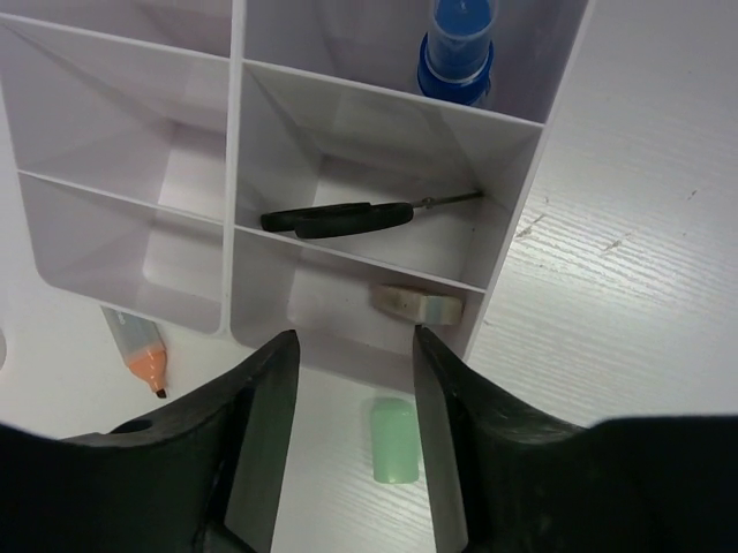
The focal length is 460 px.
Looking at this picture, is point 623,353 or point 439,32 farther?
point 623,353

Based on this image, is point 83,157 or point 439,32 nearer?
point 439,32

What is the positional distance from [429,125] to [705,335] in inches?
7.28

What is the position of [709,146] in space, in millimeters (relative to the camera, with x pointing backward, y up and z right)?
(-226, 67, 170)

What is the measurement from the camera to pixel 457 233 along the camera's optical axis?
0.242m

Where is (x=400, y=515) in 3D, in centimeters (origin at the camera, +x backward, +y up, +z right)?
(-24.8, -12.9, 1.6)

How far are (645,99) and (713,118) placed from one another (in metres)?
0.034

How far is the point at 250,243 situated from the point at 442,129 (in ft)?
0.278

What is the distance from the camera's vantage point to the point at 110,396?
0.888 ft

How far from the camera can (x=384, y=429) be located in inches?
9.20

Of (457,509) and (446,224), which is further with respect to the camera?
(446,224)

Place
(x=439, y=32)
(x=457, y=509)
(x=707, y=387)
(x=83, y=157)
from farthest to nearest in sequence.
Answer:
1. (x=707, y=387)
2. (x=83, y=157)
3. (x=439, y=32)
4. (x=457, y=509)

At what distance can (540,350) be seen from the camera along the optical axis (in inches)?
9.36

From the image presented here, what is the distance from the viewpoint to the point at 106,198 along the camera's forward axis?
224 mm

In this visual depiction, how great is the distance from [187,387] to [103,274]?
79 millimetres

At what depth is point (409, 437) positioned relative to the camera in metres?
0.232

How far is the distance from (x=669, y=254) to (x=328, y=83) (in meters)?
0.193

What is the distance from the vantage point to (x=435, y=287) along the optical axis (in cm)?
20.5

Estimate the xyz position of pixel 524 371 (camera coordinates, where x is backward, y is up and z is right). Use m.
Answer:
(-0.239, -0.048, 0.080)

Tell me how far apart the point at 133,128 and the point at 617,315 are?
0.265 m

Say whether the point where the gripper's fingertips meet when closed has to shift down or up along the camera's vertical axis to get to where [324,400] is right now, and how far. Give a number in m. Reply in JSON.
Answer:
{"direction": "down", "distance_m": 0.048}

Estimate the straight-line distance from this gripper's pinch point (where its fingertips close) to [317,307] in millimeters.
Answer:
106

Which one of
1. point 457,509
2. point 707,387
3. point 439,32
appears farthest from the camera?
point 707,387

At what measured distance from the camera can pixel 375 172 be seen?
0.804ft

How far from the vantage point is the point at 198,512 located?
6.2 cm

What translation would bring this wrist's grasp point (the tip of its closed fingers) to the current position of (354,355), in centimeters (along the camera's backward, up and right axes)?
(-7.1, -1.7, -0.3)

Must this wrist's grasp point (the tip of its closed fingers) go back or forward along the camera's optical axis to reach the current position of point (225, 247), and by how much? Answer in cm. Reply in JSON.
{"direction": "forward", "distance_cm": 1.9}
